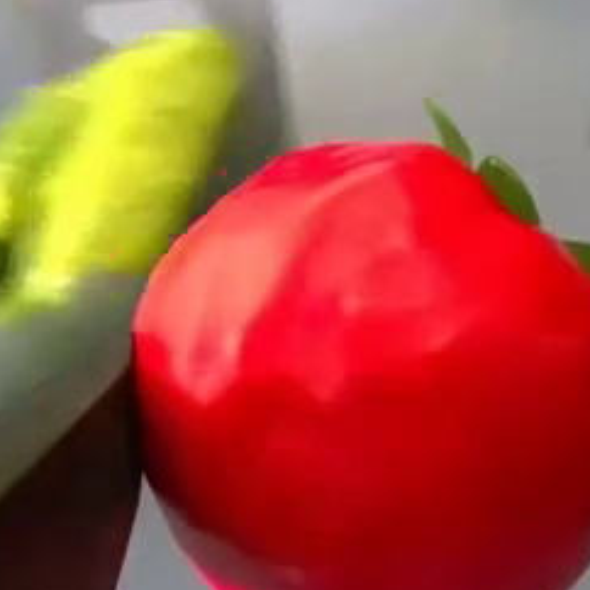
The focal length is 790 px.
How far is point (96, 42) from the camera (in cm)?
35.4
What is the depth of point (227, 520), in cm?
8.3
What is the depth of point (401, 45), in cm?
40.6
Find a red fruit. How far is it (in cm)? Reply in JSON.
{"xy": [393, 366], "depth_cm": 7.6}
